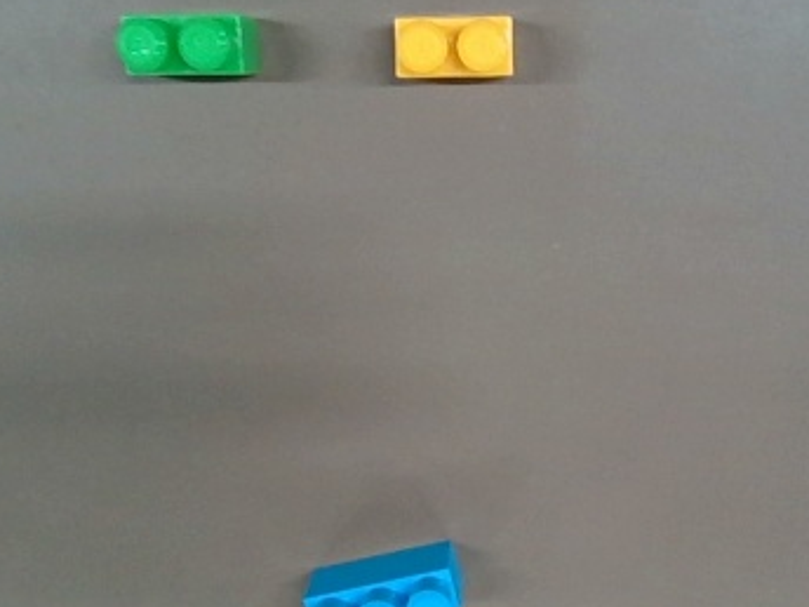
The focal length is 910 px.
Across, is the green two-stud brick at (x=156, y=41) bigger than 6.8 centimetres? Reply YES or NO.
NO
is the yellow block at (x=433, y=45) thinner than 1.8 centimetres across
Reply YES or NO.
NO
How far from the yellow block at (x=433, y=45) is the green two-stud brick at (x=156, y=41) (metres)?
Straight line: 0.141 metres.
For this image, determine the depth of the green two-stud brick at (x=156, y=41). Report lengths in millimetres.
Close to 462 millimetres.
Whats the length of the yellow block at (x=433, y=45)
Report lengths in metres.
Best guess, 0.060 metres.
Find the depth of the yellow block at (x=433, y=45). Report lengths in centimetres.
It's about 47.4 centimetres away.
